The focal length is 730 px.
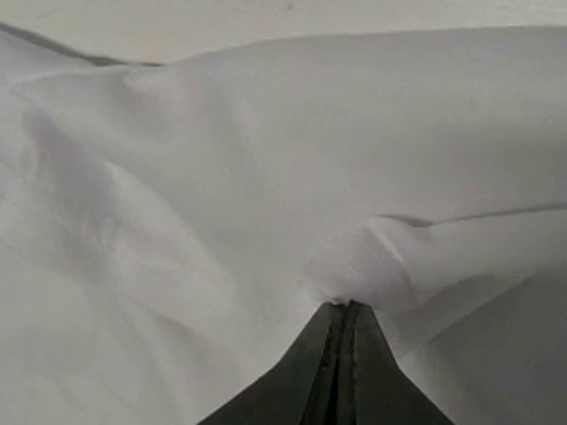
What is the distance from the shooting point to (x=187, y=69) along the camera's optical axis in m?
0.178

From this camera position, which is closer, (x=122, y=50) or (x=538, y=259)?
(x=538, y=259)

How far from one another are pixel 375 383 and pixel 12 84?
0.156 metres

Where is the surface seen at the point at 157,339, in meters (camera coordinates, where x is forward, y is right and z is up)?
(0.223, -0.037, -0.038)

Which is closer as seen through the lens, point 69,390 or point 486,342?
point 486,342

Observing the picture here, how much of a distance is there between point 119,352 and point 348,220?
0.362ft

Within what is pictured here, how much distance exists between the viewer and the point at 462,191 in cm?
14.8

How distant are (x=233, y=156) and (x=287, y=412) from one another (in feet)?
0.317

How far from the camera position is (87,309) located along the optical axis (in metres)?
0.243

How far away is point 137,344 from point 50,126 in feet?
0.241

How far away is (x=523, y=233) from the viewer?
0.460ft

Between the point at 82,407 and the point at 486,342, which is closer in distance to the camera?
the point at 486,342

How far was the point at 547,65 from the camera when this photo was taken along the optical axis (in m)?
0.132

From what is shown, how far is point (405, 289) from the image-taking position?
15.8 cm

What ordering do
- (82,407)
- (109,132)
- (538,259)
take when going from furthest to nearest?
(82,407), (109,132), (538,259)

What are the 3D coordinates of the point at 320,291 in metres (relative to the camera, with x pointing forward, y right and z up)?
(0.175, 0.009, -0.019)

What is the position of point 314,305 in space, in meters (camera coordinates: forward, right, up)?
(0.179, 0.008, -0.023)

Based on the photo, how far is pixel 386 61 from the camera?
0.151 meters

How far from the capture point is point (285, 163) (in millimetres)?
170

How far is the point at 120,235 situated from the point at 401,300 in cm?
8.3

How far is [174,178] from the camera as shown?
0.187m

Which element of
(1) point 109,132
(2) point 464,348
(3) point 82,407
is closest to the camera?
(2) point 464,348
